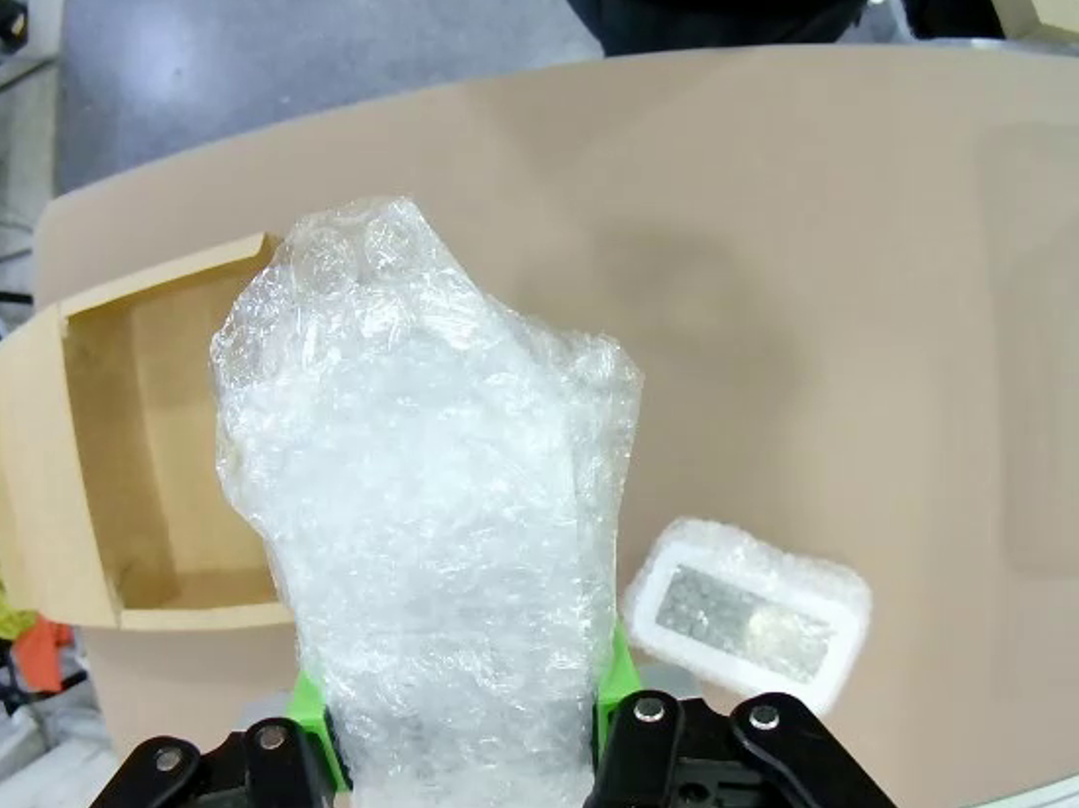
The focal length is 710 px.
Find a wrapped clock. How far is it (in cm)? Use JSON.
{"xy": [434, 540], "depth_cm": 10.6}
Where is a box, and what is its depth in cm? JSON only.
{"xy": [120, 459], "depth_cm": 51.1}
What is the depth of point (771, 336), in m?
0.436
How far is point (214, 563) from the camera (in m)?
0.538
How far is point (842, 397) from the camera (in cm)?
42.8
